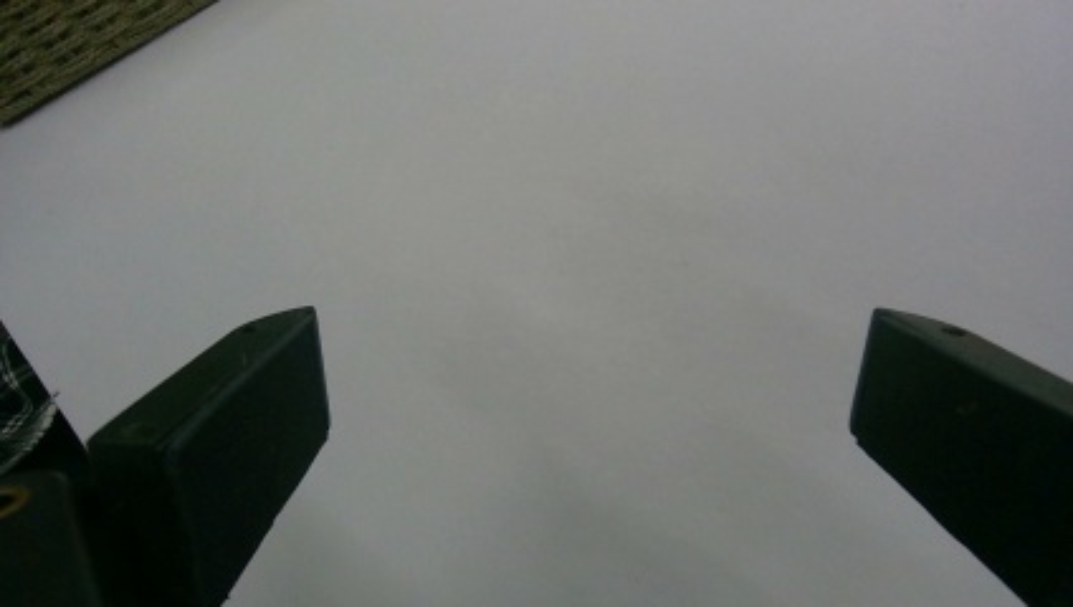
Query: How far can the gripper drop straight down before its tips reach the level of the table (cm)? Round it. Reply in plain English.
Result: The tips are 8cm up.
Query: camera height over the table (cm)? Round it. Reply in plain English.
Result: The camera is at 19cm.
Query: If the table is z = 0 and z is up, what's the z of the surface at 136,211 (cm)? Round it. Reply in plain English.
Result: It's 0cm up.
